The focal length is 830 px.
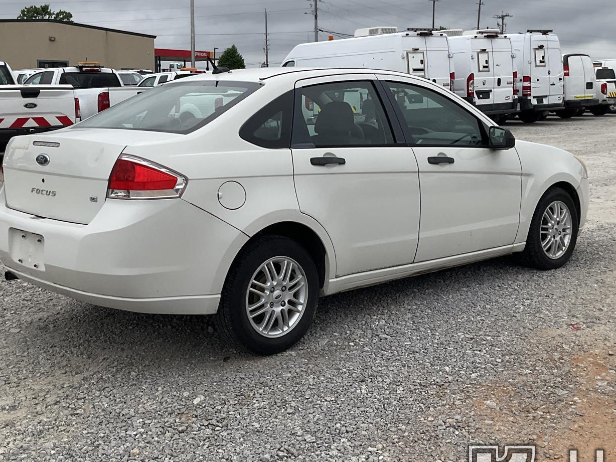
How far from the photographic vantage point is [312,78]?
4.98m

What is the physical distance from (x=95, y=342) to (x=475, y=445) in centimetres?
237

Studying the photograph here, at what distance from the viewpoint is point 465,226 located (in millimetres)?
5688

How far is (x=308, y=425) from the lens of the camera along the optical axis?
381 centimetres

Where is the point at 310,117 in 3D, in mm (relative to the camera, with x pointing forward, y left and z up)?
(4848, -16, 670)

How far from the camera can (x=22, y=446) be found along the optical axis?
3626 mm

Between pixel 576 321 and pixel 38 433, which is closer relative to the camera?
pixel 38 433

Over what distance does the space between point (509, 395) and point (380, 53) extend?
1659 centimetres

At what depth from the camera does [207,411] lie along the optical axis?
3975 mm

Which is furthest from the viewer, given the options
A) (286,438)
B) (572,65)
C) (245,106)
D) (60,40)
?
(60,40)

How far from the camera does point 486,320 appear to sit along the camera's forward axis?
5270 millimetres

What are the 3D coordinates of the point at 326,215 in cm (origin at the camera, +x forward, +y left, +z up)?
(473, -11, 9)

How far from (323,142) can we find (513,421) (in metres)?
1.91

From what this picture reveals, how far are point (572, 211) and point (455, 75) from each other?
51.8 ft

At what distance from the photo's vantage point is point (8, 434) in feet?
12.3

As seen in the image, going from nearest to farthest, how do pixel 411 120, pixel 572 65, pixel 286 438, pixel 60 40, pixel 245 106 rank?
pixel 286 438
pixel 245 106
pixel 411 120
pixel 572 65
pixel 60 40

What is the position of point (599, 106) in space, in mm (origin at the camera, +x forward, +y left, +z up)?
(29761, -10561, 4510)

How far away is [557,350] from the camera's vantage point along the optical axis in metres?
4.73

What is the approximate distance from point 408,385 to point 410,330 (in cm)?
85

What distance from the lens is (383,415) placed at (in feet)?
12.8

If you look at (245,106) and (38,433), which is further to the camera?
(245,106)

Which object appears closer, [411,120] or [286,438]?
[286,438]

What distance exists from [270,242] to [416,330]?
1.19 m
